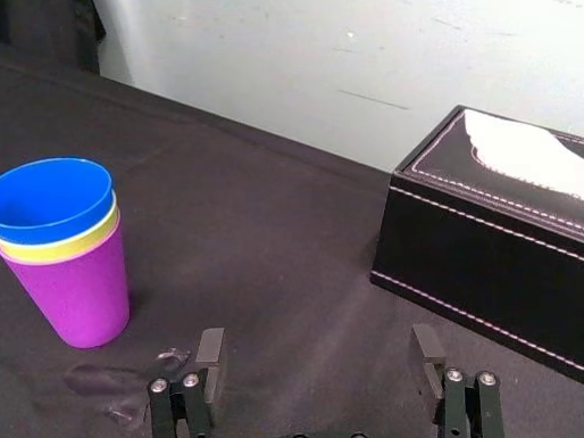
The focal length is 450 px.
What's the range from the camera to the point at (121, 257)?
Roughly 25.7 cm.
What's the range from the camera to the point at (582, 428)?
Roughly 24.5 cm.
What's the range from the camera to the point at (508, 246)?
Roughly 25.0 cm.
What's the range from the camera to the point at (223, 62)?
Roughly 83.7 cm.
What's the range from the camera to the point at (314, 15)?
Roughly 68.7 cm.
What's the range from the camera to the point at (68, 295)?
Roughly 23.6 cm.
